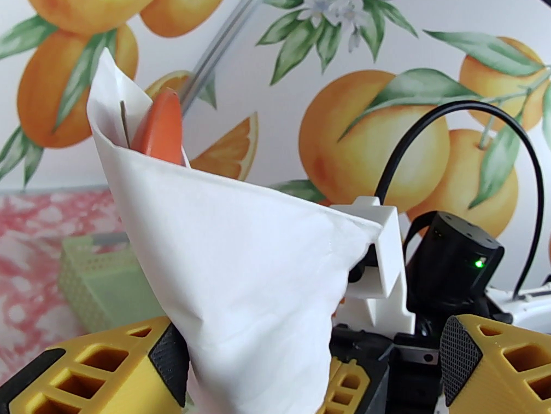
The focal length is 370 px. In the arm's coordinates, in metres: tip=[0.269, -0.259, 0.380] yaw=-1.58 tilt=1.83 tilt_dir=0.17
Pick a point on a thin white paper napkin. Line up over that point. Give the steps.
Thin white paper napkin: pixel (246, 266)
Going straight down, the gripper lands at: (272, 350)
Gap right in the picture ~ -0.020 m
Gap up in the picture ~ -0.004 m
Picture right, in the arm's axes = (cos(yaw), sin(yaw)) = (cos(-1.58), sin(-1.58)) = (-0.009, -1.000)
Picture up, in the arm's axes = (-sin(yaw), cos(yaw)) = (1.000, -0.009)
Move = gap right * picture right + gap up * picture up = -0.020 * (-0.009, -1.000) + (-0.004) * (1.000, -0.009) = (-0.004, 0.020) m
Goal = tip + move = (0.269, -0.259) + (-0.004, 0.020) = (0.265, -0.239) m
Length of the move = sqrt((-0.004)**2 + 0.020**2) = 0.02040 m
Already lined up (within 0.02 m)? 0.02040 >= 0.02, so no
